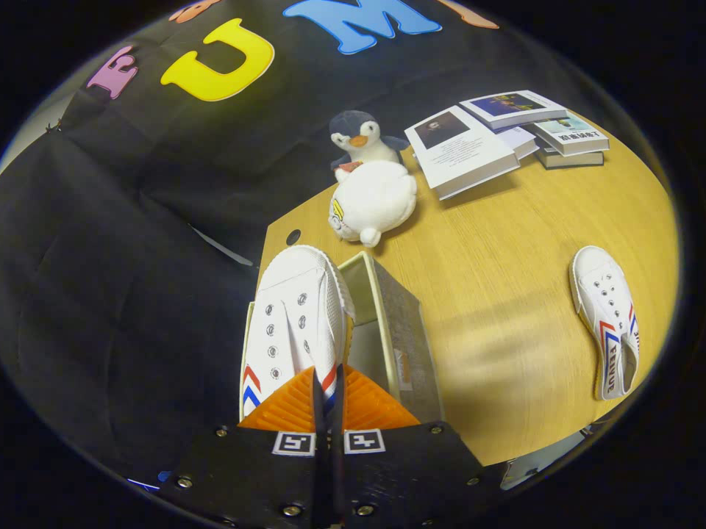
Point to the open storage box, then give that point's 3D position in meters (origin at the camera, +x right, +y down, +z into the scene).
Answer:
(398, 330), at (0.042, 0.068, 0.208)

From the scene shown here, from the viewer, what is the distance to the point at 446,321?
1.054 ft

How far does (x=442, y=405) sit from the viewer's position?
10.01 inches

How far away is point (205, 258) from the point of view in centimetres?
85.6

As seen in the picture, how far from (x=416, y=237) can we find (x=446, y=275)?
0.105 metres

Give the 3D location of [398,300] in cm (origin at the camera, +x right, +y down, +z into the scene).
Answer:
(5.0, 4.4, 25.2)

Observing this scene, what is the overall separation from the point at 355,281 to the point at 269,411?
19.6cm

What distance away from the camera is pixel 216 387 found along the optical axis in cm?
68.5

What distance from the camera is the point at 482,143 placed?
32.6 cm

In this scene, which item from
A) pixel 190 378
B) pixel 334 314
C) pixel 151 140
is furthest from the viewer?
pixel 190 378

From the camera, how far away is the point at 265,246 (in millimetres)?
751

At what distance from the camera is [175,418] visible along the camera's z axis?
1.531 feet

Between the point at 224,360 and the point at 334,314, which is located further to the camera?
the point at 224,360

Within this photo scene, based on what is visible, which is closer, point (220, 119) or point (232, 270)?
point (220, 119)

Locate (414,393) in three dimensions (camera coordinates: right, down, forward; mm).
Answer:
(58, 130, 182)

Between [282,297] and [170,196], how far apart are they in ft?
2.930

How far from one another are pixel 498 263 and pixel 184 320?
3.051ft

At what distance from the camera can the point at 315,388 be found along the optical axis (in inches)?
4.24
